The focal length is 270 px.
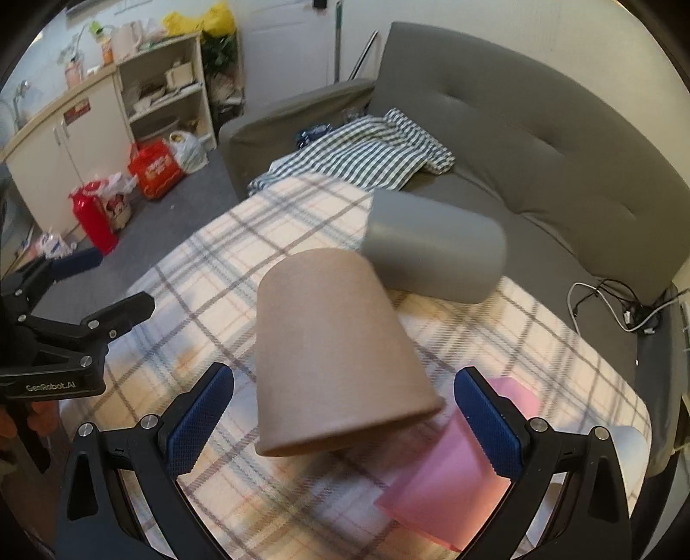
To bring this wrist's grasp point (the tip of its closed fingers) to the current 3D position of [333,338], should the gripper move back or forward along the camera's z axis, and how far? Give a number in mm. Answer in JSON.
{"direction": "back", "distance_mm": 33}

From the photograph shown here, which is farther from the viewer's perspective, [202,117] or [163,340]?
[202,117]

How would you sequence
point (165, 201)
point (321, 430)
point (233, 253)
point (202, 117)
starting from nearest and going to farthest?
1. point (321, 430)
2. point (233, 253)
3. point (165, 201)
4. point (202, 117)

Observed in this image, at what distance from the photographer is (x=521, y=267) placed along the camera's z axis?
50.8cm

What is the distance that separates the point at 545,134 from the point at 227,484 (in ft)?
2.818

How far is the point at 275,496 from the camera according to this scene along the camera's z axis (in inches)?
4.67

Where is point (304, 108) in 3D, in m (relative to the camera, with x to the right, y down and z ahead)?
(-0.117, -0.527, 0.640)

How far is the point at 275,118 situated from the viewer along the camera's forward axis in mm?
595

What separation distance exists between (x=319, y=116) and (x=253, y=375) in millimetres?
794

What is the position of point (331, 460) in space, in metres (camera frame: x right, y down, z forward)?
(-0.008, 0.102, 0.135)

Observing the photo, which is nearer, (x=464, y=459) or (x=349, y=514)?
(x=464, y=459)

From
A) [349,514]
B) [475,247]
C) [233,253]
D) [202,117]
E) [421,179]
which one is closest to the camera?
[349,514]

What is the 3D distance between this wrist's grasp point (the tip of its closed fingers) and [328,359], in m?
0.041

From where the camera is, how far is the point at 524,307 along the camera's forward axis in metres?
0.204

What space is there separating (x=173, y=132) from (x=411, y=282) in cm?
157.4

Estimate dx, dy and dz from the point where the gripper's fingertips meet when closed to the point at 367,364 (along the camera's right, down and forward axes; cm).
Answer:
(0.7, -1.0, -3.9)

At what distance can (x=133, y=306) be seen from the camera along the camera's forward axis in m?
0.120

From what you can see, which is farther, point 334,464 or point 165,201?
point 165,201

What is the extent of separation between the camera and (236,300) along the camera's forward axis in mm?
193

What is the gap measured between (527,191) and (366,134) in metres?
0.478

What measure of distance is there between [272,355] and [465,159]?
31.08 inches

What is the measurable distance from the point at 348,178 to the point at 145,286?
1.669 ft

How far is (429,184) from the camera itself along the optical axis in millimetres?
639

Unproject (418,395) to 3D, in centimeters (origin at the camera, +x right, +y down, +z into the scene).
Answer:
(2.7, 3.8, 8.7)

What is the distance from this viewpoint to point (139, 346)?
16.2 centimetres

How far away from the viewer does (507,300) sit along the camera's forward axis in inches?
8.19

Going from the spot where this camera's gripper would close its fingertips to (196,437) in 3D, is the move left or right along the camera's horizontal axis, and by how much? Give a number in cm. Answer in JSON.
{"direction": "left", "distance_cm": 5.0}
